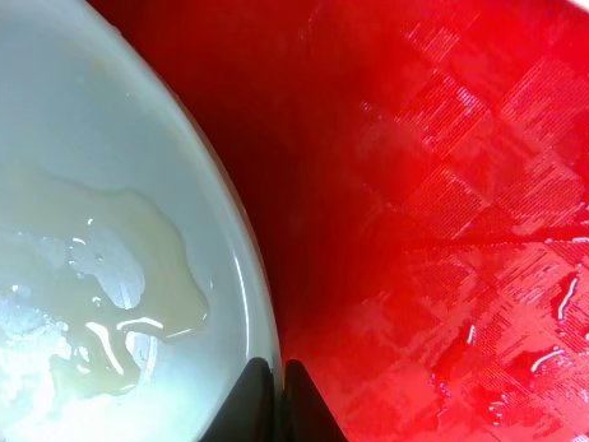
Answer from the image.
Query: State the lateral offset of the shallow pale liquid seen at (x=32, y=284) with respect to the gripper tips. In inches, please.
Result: left: 2.8
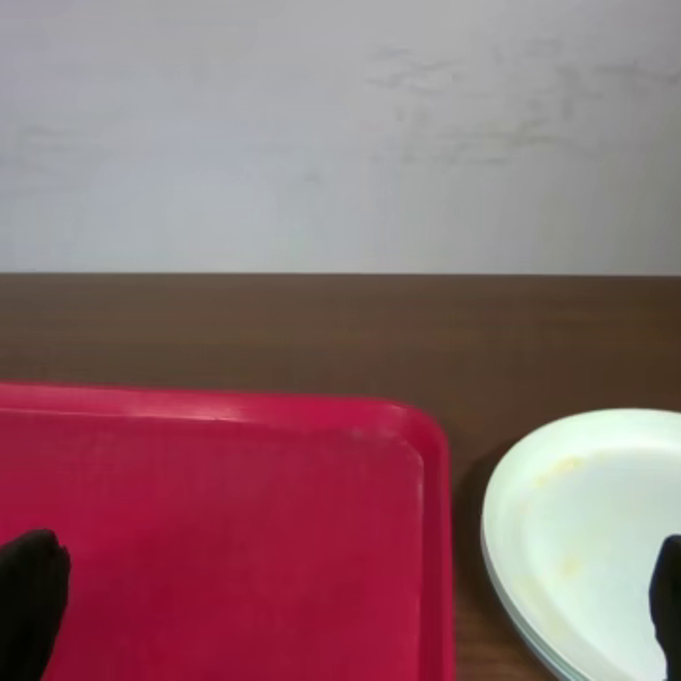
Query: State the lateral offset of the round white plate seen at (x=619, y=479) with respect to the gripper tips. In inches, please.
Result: right: 5.7
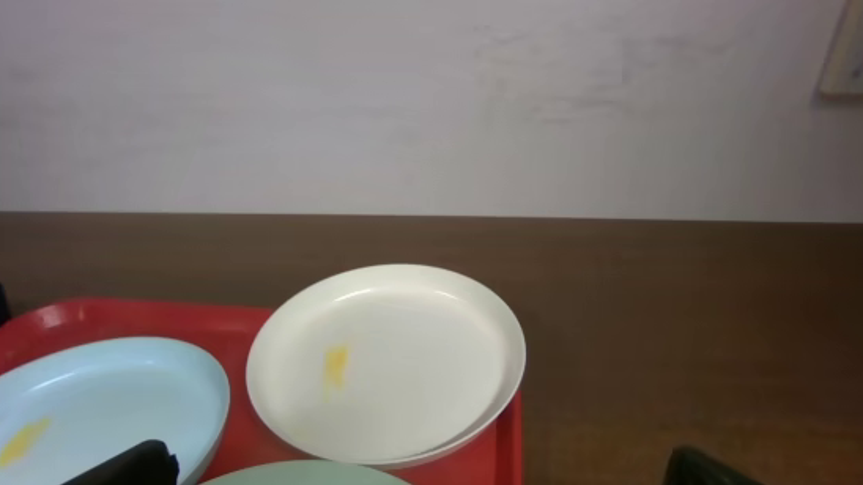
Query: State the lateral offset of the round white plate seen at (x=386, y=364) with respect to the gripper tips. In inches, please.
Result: left: 0.9
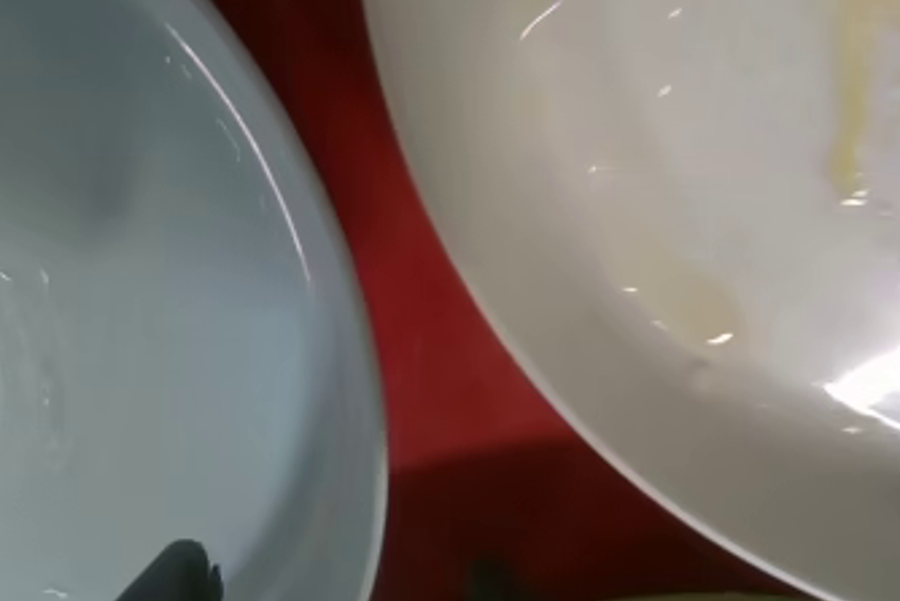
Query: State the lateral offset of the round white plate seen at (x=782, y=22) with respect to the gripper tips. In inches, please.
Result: right: 2.0
